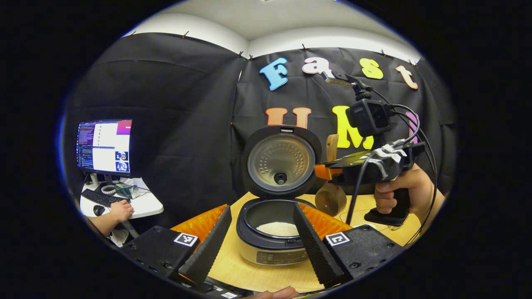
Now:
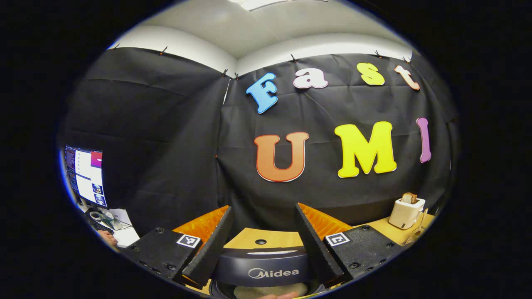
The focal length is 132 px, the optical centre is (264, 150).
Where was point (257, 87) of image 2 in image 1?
[269, 68]
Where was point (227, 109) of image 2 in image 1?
[242, 84]
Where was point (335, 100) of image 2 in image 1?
[336, 85]
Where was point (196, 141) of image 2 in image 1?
[215, 111]
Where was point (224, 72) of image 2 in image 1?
[240, 53]
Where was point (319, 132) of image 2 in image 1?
[320, 109]
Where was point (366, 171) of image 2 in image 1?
[356, 145]
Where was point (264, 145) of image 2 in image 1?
[274, 115]
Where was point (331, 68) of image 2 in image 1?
[336, 59]
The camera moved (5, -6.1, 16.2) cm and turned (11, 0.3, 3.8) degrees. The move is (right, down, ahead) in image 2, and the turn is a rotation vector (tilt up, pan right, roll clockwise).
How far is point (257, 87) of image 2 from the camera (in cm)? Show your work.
In image 1: (269, 68)
Lens distortion: too large to triangulate
Estimated depth ≈ 87.8 cm
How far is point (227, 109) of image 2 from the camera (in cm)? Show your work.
In image 1: (242, 84)
Lens distortion: too large to triangulate
Estimated depth ≈ 90.1 cm
